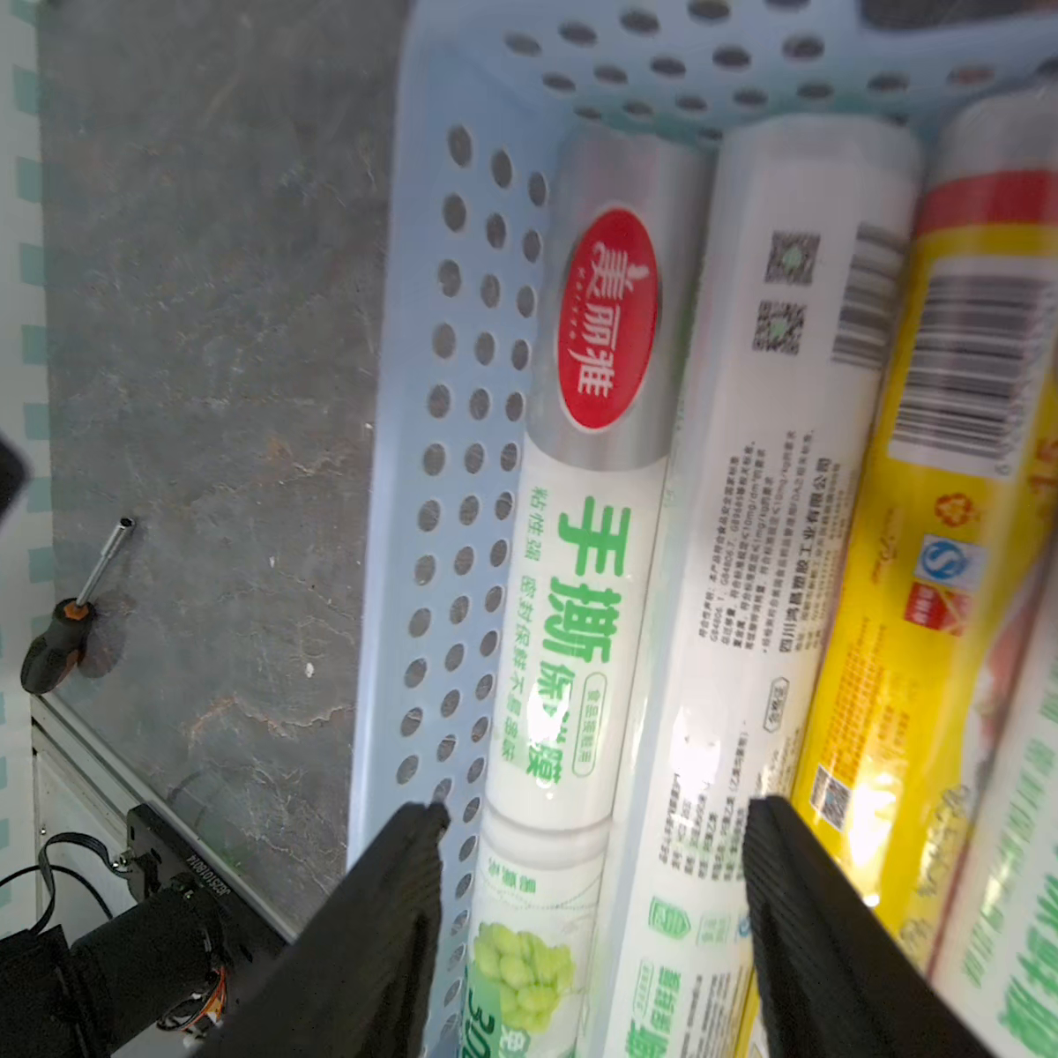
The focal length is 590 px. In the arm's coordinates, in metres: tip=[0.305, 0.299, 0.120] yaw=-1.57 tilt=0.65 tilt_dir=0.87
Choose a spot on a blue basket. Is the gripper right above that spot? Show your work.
Blue basket: at (514, 71)
Spot straight below the gripper: (723, 710)
Error right in the image ≈ -0.050 m
Error up in the image ≈ 0.151 m
Image right, in the arm's axes = (cos(yaw), sin(yaw)) = (cos(-1.57), sin(-1.57)) = (0.001, -1.000)
Image up, in the arm's axes = (-sin(yaw), cos(yaw)) = (1.000, 0.001)
Move = error right · image right + error up · image up = -0.050 · (0.001, -1.000) + 0.151 · (1.000, 0.001) = (0.151, 0.050) m
Goal = tip + move = (0.305, 0.299) + (0.151, 0.050) = (0.456, 0.349) m
Length of the move = √(0.151² + 0.050²) = 0.159 m
Lined up (within 0.02 m)? 0.159 ≥ 0.02, so no
